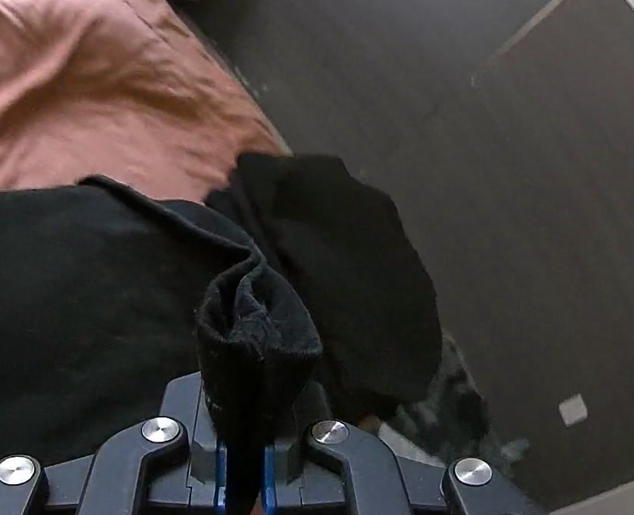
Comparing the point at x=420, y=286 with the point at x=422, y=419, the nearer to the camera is the point at x=420, y=286.
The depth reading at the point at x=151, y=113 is twenty inches.
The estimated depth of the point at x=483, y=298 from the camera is fifty-three inches.
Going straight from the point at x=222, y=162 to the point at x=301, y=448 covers twenty inches.
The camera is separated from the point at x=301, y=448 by three inches.
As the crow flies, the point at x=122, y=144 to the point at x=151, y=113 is three inches.
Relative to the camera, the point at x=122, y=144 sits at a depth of eighteen inches.
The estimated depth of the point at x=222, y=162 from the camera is twenty-two inches.
